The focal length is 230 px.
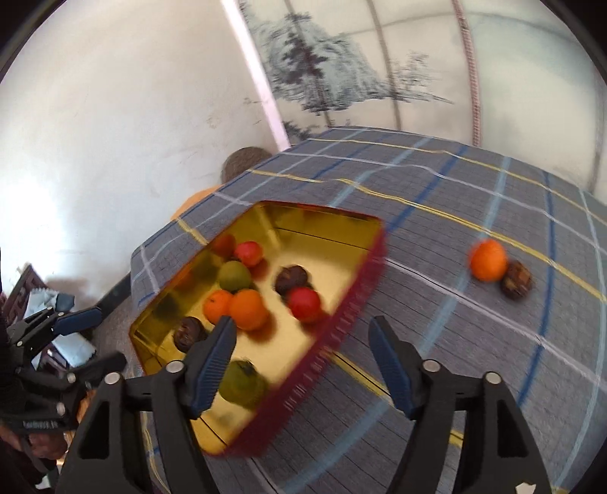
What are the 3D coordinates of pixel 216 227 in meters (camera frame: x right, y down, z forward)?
(-0.142, -0.051, 0.363)

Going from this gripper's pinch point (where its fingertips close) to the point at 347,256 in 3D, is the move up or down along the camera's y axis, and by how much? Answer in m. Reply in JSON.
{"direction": "up", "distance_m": 0.039}

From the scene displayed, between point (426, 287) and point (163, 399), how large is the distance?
0.694 ft

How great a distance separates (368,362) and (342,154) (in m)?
0.44

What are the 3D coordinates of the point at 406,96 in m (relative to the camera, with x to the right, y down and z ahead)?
(0.463, -0.726, 0.790)

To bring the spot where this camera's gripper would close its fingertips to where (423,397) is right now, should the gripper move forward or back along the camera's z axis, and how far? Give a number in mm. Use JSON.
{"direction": "back", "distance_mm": 71}

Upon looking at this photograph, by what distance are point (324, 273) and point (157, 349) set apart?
0.21 meters

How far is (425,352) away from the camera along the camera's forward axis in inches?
6.01

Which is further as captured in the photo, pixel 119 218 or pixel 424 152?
pixel 119 218

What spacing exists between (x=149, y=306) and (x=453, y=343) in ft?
0.95

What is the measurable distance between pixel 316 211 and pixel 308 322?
4.65 inches

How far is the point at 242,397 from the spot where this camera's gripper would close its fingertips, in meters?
0.08

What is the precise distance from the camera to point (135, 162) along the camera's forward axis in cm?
114.0

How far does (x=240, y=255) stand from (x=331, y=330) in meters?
0.15

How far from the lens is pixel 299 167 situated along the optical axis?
482 millimetres

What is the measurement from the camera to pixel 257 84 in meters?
1.40

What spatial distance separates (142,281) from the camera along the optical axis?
0.33 metres

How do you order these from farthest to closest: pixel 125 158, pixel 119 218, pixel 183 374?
pixel 119 218 > pixel 125 158 > pixel 183 374

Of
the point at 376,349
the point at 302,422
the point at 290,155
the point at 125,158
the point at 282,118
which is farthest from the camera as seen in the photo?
the point at 282,118

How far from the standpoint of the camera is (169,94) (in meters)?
1.07

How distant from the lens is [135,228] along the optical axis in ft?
4.32

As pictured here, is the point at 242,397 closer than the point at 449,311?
Yes

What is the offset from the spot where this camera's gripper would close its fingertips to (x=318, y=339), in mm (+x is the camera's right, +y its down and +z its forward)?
(8, 14, 10)

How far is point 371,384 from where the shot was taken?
0.489ft

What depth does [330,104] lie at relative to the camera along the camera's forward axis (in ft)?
3.83

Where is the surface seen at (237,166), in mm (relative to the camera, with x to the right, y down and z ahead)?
(-470, -662, 1540)
